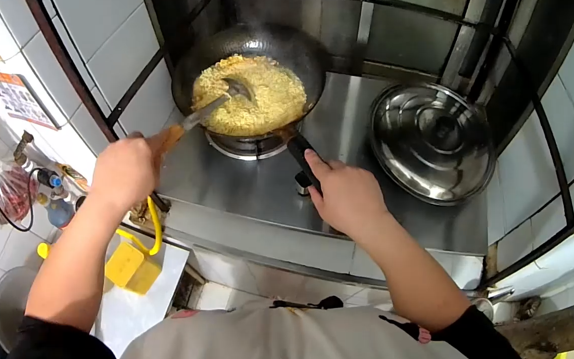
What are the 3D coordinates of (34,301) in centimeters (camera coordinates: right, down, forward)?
(-27.5, 15.5, 24.9)

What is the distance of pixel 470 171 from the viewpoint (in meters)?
0.631

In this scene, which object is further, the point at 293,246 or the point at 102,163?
the point at 293,246

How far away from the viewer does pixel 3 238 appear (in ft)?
1.814

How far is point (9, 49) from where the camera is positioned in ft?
0.842

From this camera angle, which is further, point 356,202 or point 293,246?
point 293,246

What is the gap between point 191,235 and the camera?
693 mm

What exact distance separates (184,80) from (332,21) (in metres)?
0.425

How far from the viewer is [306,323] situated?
33.0 centimetres

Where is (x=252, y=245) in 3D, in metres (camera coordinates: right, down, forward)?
(-0.072, 0.145, 0.668)

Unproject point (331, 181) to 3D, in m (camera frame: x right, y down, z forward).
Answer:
(0.055, 0.004, 0.382)

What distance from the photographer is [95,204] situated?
295 mm

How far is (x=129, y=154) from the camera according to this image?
13.14 inches

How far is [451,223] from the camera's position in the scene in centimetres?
86.4

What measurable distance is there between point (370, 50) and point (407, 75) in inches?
5.81

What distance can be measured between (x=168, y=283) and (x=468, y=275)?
0.755m

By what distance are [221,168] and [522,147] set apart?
2.586 ft

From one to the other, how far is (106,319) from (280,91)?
0.748m

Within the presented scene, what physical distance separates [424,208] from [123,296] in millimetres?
899

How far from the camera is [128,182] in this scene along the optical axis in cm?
31.9
